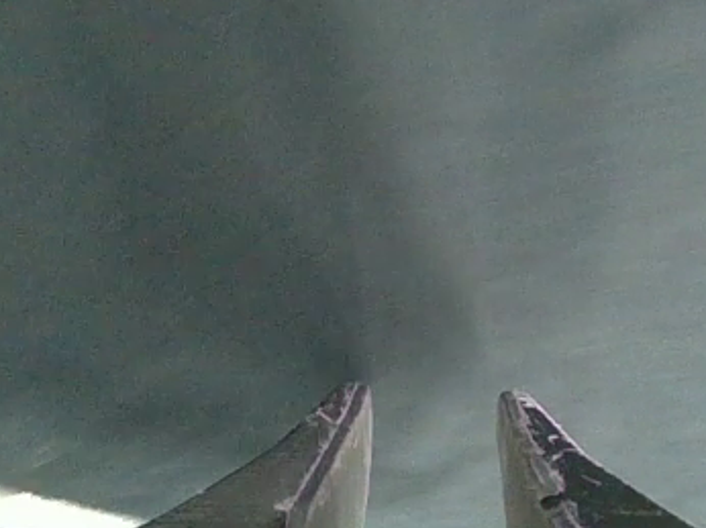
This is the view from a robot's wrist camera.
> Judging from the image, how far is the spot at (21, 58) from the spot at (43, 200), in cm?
around 2.0 cm
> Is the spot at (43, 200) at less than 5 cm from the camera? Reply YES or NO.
NO
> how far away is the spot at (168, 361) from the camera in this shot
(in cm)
around 13.8 cm
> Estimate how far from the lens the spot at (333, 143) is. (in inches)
around 5.0 in
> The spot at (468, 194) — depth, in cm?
around 13.9 cm
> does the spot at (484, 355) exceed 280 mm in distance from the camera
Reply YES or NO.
NO
